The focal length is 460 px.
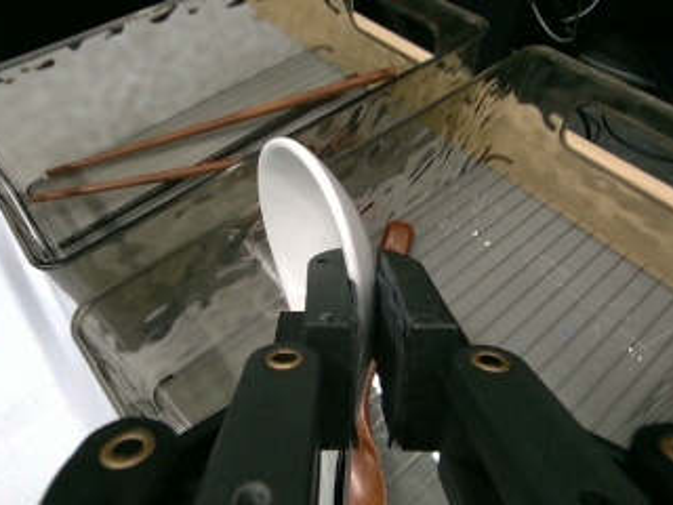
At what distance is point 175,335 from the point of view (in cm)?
20.1

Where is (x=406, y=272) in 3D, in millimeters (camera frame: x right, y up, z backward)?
(14, -4, -91)

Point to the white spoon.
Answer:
[312,215]

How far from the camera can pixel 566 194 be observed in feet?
0.89

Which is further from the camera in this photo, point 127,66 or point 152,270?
point 127,66

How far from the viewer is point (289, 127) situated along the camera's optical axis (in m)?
0.32

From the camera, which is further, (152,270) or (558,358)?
(558,358)

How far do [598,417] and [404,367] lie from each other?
17.6cm

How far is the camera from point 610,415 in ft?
0.67

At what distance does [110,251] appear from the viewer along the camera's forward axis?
172mm

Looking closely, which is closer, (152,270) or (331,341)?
(331,341)

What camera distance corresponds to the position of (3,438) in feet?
0.66

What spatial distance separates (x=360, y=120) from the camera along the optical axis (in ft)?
0.74

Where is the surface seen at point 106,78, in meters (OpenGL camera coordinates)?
(-0.146, 0.110, -0.282)

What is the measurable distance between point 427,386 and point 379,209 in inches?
7.30

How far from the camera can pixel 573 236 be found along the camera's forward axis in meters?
0.26

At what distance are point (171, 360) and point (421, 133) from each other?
16.4 centimetres

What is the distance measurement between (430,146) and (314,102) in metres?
0.12
